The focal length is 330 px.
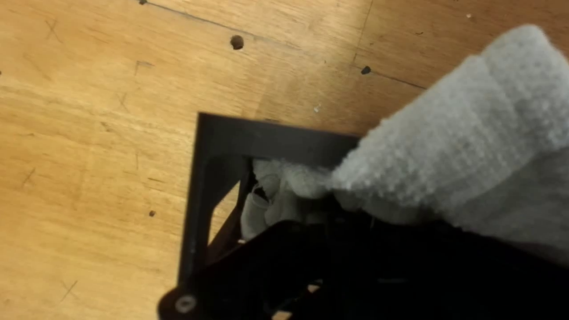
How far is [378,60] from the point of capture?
0.222 metres

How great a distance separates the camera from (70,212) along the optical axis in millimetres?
233

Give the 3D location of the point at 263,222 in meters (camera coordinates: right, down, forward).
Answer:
(-0.011, 0.032, 0.165)

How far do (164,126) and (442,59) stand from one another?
0.195 m

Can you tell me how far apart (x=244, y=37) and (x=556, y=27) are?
8.22 inches

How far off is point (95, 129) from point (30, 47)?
0.070 m

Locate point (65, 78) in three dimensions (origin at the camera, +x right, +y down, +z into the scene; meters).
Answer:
(-0.152, -0.056, 0.227)

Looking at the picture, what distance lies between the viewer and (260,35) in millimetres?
222

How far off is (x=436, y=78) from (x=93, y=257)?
0.272m

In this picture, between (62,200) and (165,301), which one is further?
(62,200)

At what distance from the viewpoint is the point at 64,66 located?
8.92 inches

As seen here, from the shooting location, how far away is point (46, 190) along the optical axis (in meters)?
0.233

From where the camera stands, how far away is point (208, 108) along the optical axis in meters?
0.226

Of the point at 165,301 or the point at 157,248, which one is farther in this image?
the point at 157,248

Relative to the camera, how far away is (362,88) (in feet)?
0.732

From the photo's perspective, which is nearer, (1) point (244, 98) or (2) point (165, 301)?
(2) point (165, 301)

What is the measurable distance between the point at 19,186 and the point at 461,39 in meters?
0.323

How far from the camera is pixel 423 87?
0.223 metres

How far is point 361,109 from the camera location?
224 millimetres

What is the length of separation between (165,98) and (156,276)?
5.02 inches

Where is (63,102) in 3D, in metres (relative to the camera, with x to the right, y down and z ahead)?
(-0.153, -0.040, 0.228)
